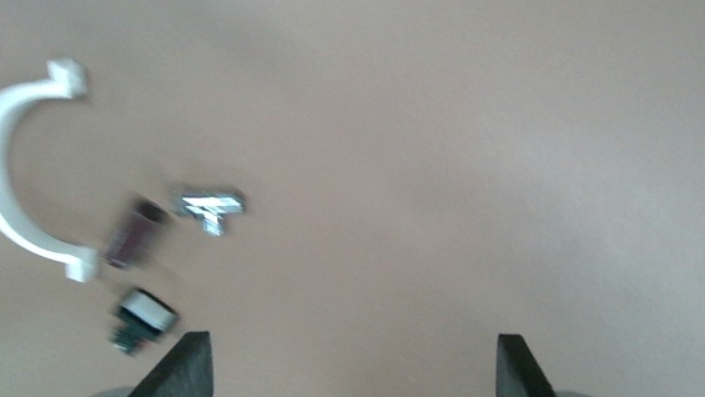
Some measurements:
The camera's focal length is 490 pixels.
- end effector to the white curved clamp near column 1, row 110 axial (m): 0.260
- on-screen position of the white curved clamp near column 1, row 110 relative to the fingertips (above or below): above
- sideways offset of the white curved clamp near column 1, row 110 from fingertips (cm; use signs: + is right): -32.2
